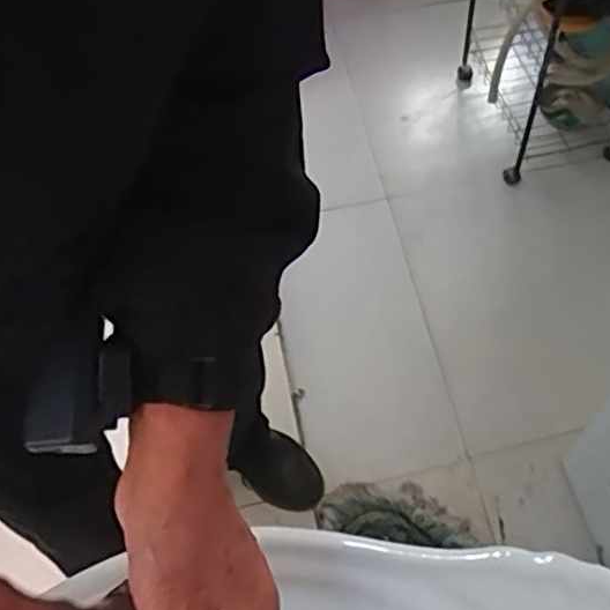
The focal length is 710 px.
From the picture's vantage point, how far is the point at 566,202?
4.757 ft

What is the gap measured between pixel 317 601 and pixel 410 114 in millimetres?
1300

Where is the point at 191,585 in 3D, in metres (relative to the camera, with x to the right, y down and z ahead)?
(-0.050, 0.131, 0.352)

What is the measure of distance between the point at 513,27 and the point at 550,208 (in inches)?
15.37

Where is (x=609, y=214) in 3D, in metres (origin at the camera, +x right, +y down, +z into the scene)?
(0.636, -0.189, 1.396)

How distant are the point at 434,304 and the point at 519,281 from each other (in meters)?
0.179

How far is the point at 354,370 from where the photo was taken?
136.6cm

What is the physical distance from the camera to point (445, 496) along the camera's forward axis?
122.4 cm

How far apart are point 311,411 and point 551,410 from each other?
1.439 ft

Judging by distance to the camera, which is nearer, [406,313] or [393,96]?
[406,313]

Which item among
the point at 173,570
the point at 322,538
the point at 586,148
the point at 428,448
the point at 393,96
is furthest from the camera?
the point at 393,96

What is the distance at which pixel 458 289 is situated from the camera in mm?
1430

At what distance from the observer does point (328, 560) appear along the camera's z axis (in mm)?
492

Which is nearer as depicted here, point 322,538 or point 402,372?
point 322,538

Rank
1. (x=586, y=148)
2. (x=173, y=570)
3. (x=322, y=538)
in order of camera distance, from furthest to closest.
1. (x=586, y=148)
2. (x=322, y=538)
3. (x=173, y=570)

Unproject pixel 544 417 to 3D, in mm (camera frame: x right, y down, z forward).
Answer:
(440, 204, 1253)

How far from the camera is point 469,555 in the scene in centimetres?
48.7

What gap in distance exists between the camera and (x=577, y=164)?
4.908ft

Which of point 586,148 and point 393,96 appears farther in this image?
point 393,96

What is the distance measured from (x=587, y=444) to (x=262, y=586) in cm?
97.2

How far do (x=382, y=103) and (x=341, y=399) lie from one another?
2.304 feet

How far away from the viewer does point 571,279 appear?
1.341 m

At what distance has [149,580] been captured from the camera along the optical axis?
35.4cm
